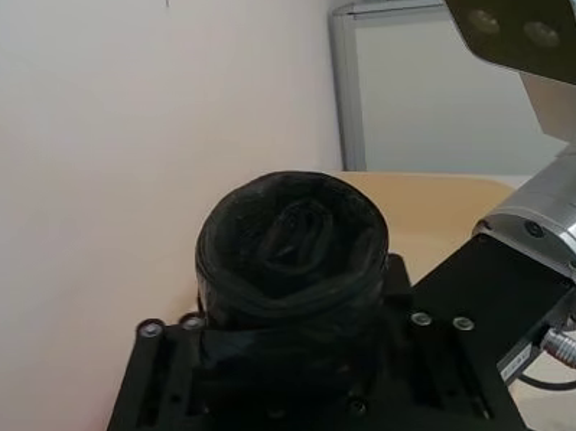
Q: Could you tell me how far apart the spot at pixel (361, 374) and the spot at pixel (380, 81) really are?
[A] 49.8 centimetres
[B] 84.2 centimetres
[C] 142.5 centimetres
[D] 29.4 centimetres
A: B
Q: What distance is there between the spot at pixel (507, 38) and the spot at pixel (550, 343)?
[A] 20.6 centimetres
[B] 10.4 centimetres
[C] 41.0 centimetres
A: B
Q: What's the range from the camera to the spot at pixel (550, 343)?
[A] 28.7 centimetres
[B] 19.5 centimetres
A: B
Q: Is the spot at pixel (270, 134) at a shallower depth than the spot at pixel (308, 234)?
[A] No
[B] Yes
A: A
